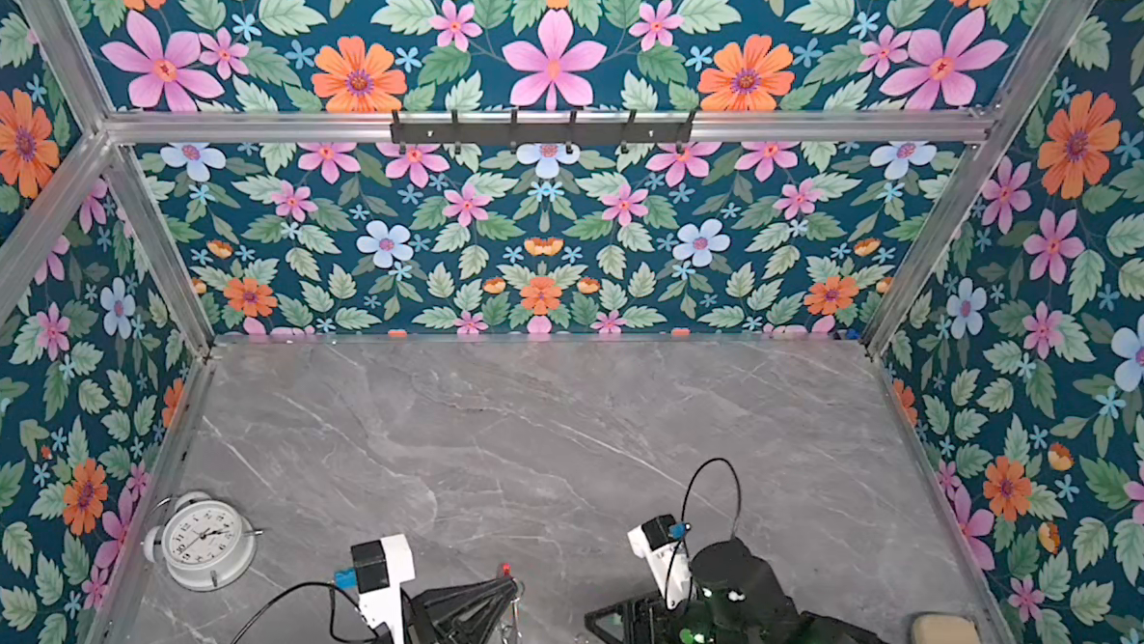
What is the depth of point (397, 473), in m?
1.06
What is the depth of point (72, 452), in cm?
93.1
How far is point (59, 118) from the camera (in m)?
0.89
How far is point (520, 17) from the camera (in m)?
0.85
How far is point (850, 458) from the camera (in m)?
1.08
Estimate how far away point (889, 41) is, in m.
0.88
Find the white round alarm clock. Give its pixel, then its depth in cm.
(204, 541), 94.5 cm
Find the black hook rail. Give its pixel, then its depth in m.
(455, 132), 0.940 m
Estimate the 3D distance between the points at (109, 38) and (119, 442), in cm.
54.0
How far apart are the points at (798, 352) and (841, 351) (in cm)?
7.3
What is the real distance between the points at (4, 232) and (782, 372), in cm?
111.6
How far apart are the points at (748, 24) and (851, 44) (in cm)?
13.8
